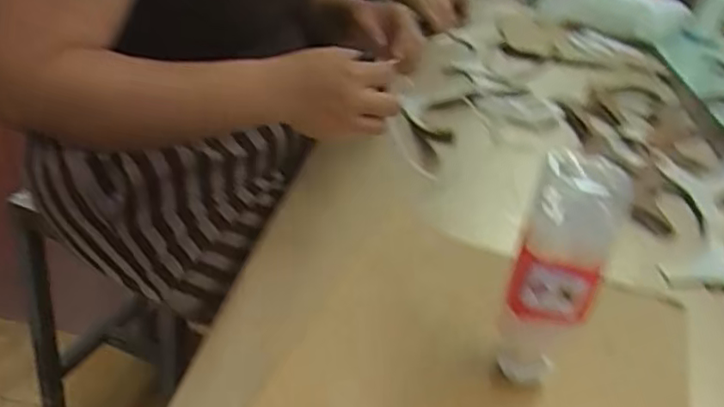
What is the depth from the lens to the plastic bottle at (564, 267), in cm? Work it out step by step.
Edge pixels: (599, 156), (522, 385)
True size across the view: about 16.4 cm
Size in the image = sqrt((599 - 522)^2 + (385 - 156)^2) = 242 px
Focal length: about 640 px
Depth = focal length * true size / size in the image = 640 * 16.4 / 242 = 43.4 cm
